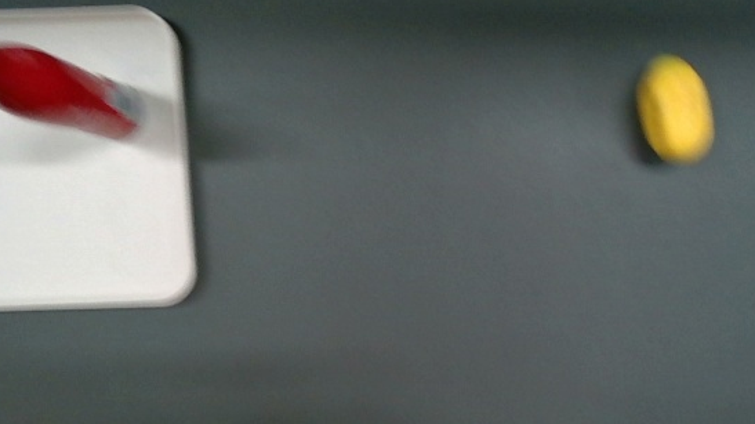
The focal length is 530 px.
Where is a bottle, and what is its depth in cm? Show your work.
Location: (29, 83)
Endpoints: (50, 122), (69, 64)
Apparent size = sqrt((69 - 50)^2 + (122 - 64)^2) = 61 px
Real size: about 4.5 cm
Distance = focal length * real size / apparent size = 530 * 4.5 / 61 = 39.1 cm
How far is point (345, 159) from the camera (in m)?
0.49
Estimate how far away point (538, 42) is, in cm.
48.3
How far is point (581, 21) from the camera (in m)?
0.48
